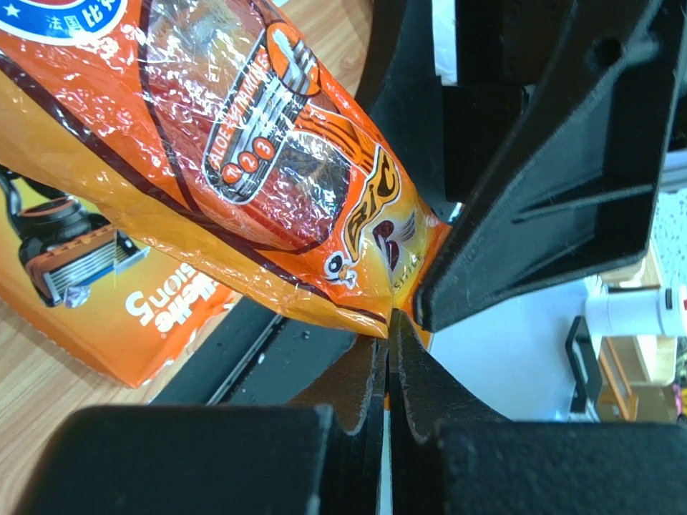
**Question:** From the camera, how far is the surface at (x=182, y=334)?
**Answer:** Its depth is about 27.4 cm.

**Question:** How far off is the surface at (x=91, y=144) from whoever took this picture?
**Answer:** Estimated at 9.4 cm.

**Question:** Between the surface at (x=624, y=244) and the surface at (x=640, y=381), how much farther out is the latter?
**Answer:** The surface at (x=640, y=381) is 113.5 cm farther back.

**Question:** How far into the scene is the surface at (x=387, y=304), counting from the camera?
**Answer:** About 13.1 cm from the camera.

